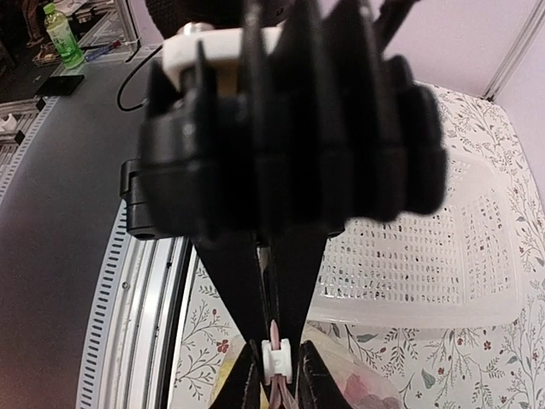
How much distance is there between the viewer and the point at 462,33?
1.752ft

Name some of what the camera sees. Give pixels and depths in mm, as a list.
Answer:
- basket (427, 273): 402 mm
- slider (277, 359): 91 mm

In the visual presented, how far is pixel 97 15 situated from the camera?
0.847 metres

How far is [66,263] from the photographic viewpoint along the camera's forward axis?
0.395 metres

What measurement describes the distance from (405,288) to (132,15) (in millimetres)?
856

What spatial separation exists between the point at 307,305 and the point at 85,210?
0.484 metres

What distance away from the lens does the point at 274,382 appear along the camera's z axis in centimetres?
8.9

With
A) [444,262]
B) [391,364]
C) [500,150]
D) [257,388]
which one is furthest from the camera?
[500,150]

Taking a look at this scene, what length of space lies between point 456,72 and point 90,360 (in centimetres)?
102.4

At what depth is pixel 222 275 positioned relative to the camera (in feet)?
0.309

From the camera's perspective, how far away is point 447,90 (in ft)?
2.061

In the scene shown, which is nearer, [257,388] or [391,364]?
[257,388]

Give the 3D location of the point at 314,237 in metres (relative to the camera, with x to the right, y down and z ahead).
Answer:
(0.014, 0.011, 0.097)

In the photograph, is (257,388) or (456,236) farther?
(456,236)

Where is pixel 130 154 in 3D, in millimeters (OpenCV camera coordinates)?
(-266, -93, 498)

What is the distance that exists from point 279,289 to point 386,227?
390mm

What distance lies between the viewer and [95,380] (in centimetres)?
31.5

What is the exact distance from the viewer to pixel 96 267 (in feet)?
1.300
